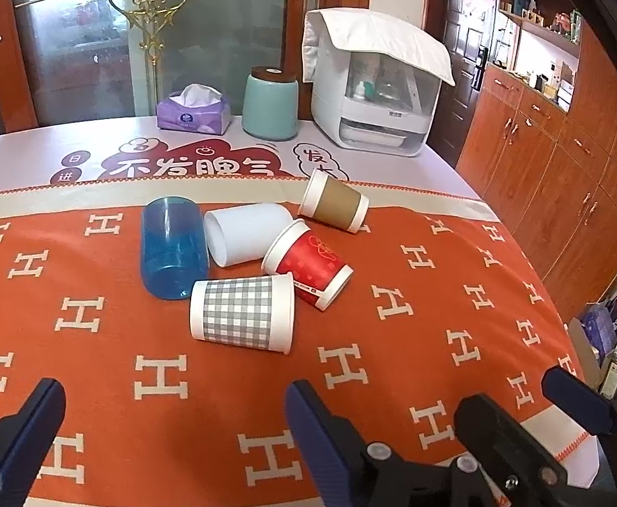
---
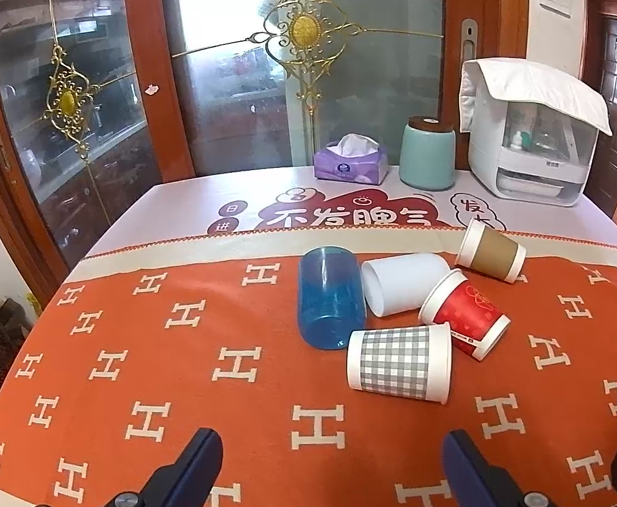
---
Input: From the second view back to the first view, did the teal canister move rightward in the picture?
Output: no
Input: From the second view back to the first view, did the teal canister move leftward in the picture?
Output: yes
